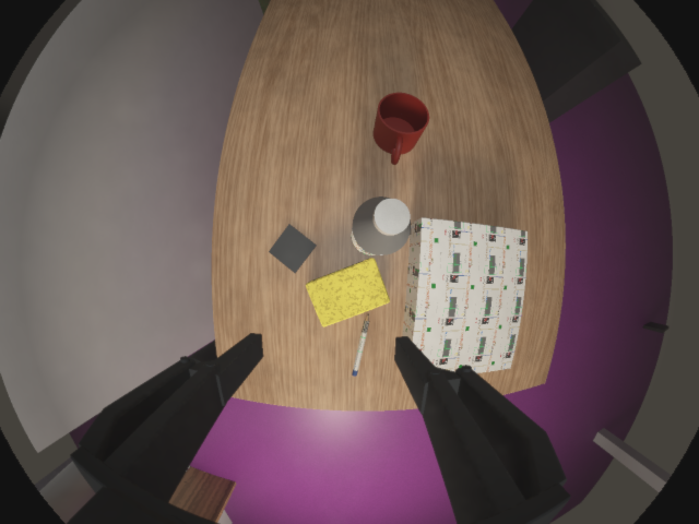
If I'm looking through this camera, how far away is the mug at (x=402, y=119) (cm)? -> Roughly 38.8 centimeters from the viewpoint.
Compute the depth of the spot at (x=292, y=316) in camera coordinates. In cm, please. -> The spot at (x=292, y=316) sits about 40.1 centimeters away.
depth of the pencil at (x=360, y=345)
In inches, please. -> I'd say 15.5 inches.
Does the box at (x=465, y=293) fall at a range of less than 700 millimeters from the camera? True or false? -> True
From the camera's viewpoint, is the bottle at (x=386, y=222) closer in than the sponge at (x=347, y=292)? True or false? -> True
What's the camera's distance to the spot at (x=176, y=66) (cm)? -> About 36.6 centimeters.
